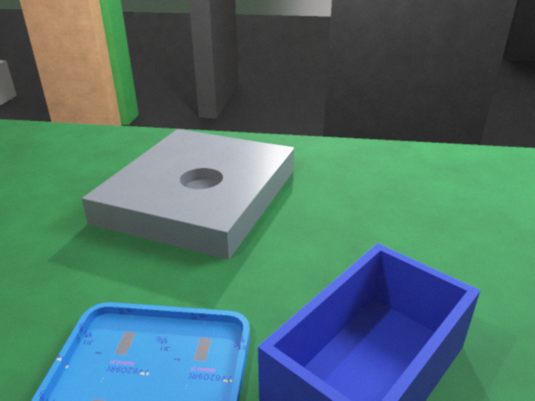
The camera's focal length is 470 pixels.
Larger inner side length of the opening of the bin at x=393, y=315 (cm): 12.7
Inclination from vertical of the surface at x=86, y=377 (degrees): 90
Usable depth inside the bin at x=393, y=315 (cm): 5.2
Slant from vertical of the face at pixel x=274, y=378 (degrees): 0
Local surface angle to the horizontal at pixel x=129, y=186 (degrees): 0
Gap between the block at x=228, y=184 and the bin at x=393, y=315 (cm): 12.8
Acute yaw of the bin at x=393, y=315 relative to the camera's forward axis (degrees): 42
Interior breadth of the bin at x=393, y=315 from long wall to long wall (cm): 6.9
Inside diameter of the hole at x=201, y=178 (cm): 4.8
